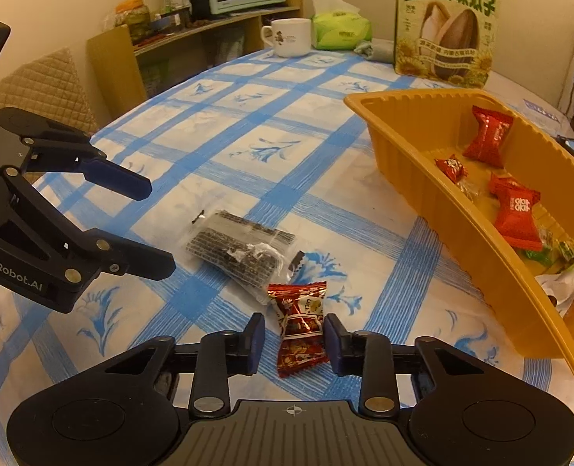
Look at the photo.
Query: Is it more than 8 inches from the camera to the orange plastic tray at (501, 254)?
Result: No.
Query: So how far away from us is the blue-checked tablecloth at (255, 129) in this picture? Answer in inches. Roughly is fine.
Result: Somewhere near 13 inches.
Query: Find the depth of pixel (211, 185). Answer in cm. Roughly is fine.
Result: I'd say 27 centimetres.
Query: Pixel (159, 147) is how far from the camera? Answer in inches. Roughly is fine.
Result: About 13 inches.
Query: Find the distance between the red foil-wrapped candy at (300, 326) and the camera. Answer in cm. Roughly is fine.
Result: Looks like 14 centimetres.
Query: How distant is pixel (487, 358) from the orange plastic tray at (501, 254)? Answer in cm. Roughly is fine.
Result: 8 centimetres or so.
